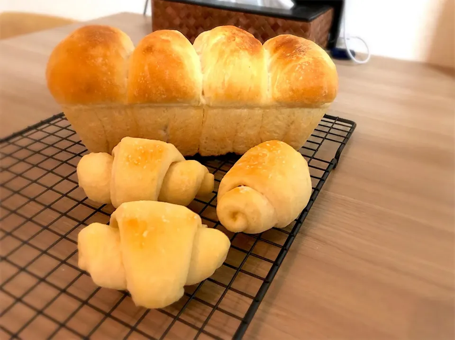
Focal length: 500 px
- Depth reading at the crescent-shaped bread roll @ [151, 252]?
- 30 cm
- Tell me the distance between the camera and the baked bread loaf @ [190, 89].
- 39 cm
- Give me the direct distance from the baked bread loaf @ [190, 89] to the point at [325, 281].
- 18 cm
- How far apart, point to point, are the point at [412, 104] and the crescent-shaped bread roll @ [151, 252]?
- 39 cm
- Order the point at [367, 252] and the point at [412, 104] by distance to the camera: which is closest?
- the point at [367, 252]
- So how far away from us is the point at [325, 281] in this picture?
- 34 cm
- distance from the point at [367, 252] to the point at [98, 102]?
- 23 cm
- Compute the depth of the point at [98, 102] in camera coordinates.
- 39 cm
